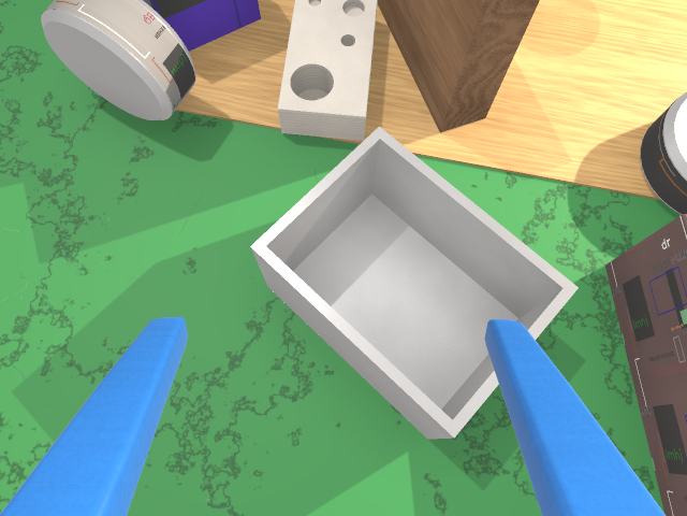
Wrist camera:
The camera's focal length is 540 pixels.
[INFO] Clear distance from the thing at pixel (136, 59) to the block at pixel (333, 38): 52 millimetres
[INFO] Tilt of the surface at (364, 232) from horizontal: 0°
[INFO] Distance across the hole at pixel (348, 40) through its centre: 10 millimetres
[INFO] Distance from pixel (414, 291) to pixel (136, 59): 202 millimetres
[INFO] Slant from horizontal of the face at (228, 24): 90°
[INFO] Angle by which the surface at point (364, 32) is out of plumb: 90°
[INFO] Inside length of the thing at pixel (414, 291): 117 millimetres
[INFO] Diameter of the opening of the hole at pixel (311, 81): 28 millimetres
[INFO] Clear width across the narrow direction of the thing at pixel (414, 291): 82 millimetres
